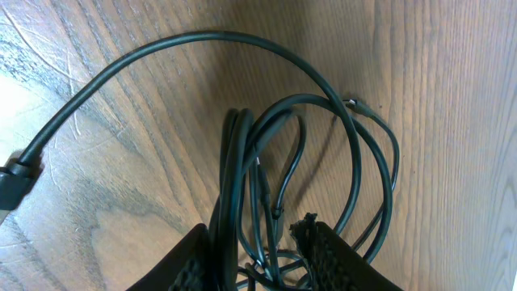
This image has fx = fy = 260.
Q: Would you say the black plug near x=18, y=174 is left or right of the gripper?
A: Hmm, left.
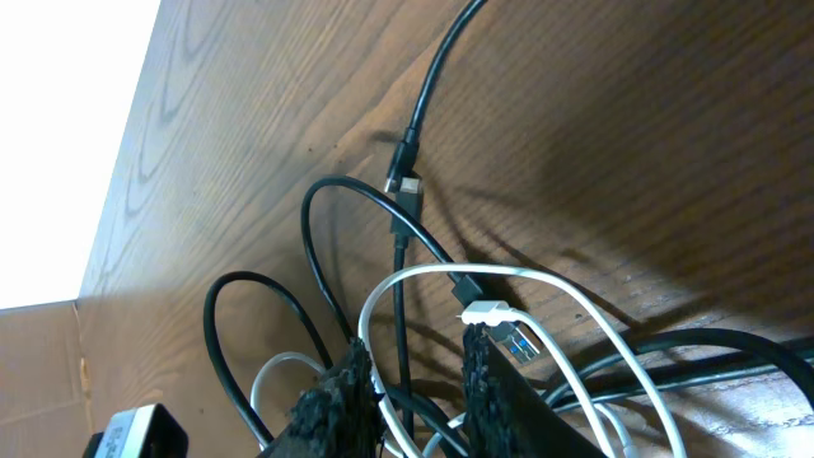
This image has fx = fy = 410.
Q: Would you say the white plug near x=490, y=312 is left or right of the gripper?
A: Hmm, right.
